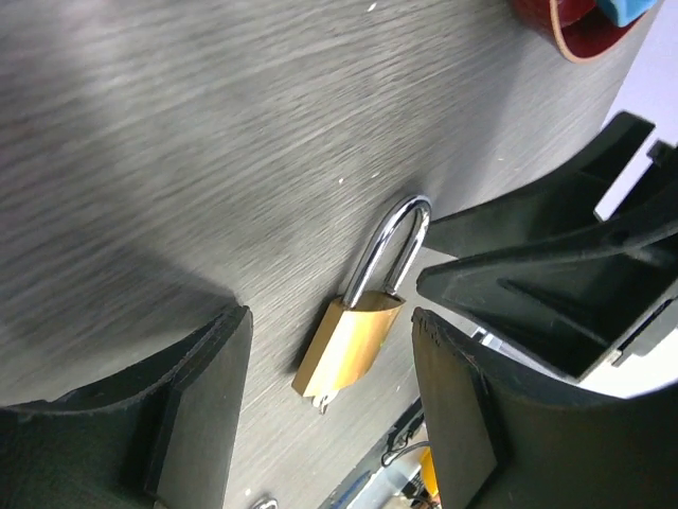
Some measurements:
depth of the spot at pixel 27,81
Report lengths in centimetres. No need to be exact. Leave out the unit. 7
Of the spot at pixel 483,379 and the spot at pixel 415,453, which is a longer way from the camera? spot at pixel 415,453
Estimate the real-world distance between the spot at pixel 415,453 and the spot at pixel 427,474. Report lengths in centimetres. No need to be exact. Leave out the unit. 10
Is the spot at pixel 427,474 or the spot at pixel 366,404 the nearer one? spot at pixel 366,404
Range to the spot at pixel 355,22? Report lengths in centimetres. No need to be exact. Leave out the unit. 12
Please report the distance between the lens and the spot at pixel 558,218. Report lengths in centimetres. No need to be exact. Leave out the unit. 21
